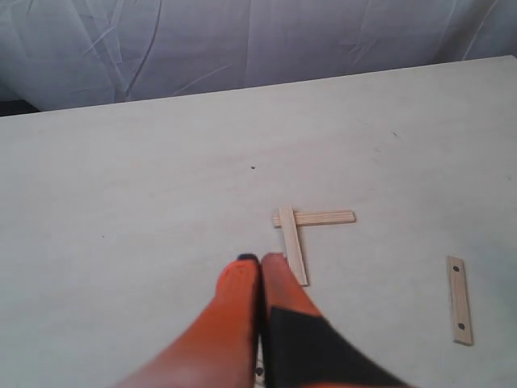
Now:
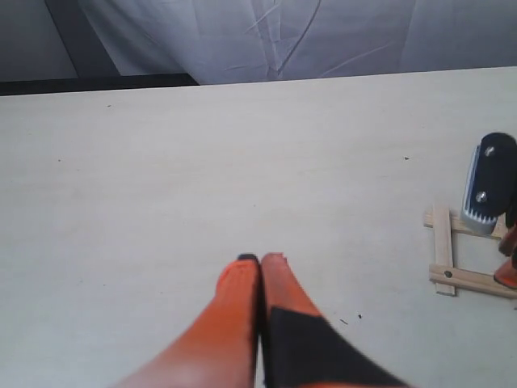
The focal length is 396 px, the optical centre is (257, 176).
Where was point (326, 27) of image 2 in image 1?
[169, 48]
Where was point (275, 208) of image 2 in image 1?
[127, 235]
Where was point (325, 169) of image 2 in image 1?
[177, 187]
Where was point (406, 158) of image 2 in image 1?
[253, 168]
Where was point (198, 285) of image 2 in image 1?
[42, 335]
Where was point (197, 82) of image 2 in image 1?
[37, 109]
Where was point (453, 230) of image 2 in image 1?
[298, 225]
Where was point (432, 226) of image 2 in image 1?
[281, 227]
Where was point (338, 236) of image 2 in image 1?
[195, 252]
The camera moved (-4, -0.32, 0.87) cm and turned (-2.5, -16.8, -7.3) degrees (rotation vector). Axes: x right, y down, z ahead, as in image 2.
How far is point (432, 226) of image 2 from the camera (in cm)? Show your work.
In image 1: (281, 227)
Lens distortion: small
With the camera's turn undone = (281, 227) rotated by (2.5, 16.8, 7.3) degrees = (396, 223)
Disparity in x = 396 − 432 = -36 px
Pixels from centre = 396 − 257 = 139 px
Depth = (focal length × move right − pixels from centre × move ahead) / disparity = (396 × (-4) − 139 × 0.87) / (-36) = (-1584 − 120.93) / (-36) = -1704.93 / (-36) = 47.4 cm
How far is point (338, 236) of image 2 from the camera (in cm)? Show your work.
In image 1: (195, 252)
Lens distortion: small
With the camera's turn undone = (195, 252) rotated by (2.5, 16.8, 7.3) degrees = (304, 233)
Disparity in x = 304 − 338 = -34 px
Pixels from centre = 304 − 257 = 47 px
Depth = (focal length × move right − pixels from centre × move ahead) / disparity = (396 × (-4) − 47 × 0.87) / (-34) = (-1584 − 40.89) / (-34) = -1624.89 / (-34) = 47.8 cm
